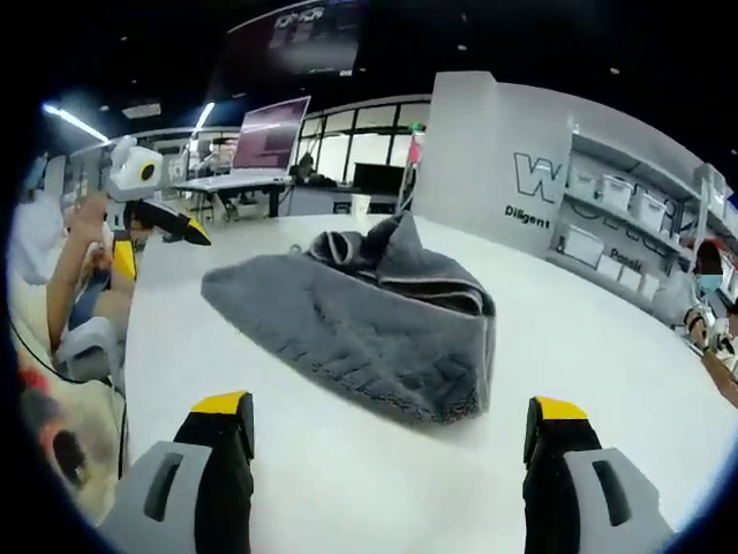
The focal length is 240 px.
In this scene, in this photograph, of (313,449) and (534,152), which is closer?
(313,449)

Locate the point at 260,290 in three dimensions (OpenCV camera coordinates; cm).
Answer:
(-14.3, 0.4, 26.3)

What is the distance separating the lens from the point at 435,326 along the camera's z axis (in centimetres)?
25.3

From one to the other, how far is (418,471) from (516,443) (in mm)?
83

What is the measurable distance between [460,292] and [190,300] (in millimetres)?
340

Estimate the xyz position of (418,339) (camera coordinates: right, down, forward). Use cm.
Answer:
(3.5, 5.0, 22.7)

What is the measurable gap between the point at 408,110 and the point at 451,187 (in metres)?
1.799

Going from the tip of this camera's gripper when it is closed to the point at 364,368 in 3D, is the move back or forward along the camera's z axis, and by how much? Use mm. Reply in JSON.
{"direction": "forward", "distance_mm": 55}

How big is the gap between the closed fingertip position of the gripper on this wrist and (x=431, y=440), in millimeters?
58

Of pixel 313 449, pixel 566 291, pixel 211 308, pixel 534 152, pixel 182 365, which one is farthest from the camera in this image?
pixel 534 152

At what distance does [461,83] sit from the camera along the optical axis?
201.8 centimetres

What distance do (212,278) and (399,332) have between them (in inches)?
9.37

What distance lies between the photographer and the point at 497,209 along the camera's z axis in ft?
7.740

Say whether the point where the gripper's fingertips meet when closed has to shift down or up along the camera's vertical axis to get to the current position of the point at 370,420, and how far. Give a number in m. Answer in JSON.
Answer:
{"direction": "down", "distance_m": 0.038}

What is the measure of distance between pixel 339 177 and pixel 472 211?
111.98 inches

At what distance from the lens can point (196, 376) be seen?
14.5 centimetres

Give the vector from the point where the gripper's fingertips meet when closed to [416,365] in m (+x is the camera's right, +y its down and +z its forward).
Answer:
(0.018, 0.010, 0.067)

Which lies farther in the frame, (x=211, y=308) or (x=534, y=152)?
(x=534, y=152)

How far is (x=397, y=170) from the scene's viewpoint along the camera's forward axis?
3.107 metres

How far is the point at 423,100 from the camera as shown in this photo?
2843mm

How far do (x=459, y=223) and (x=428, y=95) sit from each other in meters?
2.070

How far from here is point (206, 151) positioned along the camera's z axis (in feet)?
12.971

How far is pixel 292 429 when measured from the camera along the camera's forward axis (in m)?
0.133

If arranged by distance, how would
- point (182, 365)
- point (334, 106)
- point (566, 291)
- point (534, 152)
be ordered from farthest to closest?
point (334, 106) → point (534, 152) → point (566, 291) → point (182, 365)

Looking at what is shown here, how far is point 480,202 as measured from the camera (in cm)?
242.6

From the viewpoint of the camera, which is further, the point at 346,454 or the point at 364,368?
the point at 364,368

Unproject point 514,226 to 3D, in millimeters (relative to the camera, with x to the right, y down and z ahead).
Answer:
(1444, -651, 2305)
